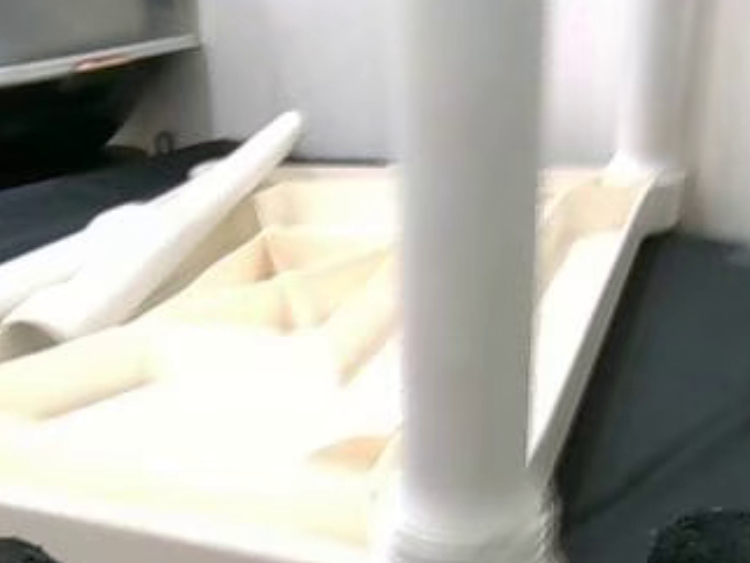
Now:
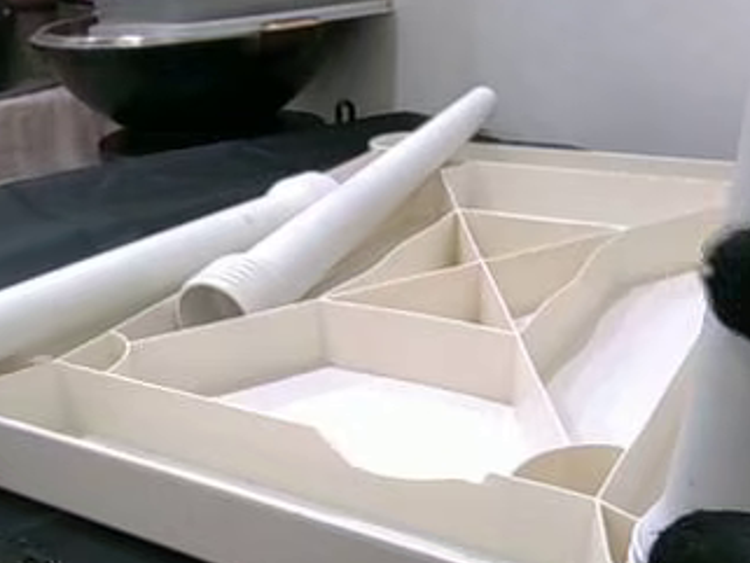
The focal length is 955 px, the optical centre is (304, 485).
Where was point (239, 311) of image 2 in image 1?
[58, 341]
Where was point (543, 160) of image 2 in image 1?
[347, 176]
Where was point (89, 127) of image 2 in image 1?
out of view
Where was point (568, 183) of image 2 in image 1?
[370, 197]
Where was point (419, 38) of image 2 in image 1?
[231, 68]
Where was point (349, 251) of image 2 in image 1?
[163, 276]
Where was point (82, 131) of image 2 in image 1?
out of view
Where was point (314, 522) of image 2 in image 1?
[124, 525]
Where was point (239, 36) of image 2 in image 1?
[53, 77]
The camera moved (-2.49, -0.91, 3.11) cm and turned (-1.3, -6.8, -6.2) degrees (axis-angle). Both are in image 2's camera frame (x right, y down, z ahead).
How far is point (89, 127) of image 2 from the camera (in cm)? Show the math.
Match in image 1: out of view, so can't triangulate
Depth by eye ~ 120.3 cm
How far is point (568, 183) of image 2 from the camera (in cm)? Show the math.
Match in image 1: (370, 197)
Lens distortion: small
Corrected for the turn = (370, 197) rotated by (1.3, 6.8, 6.2) degrees = (519, 183)
Parallax in x = 519 - 568 = -49 px
Pixels from centre = 519 - 304 = 215 px
Depth = (focal length * move right - pixels from centre * move ahead) / parallax = (955 * (-2.49) - 215 * 3.11) / (-49) = (-2377.95 - 668.65) / (-49) = -3046.6 / (-49) = 62.2 cm
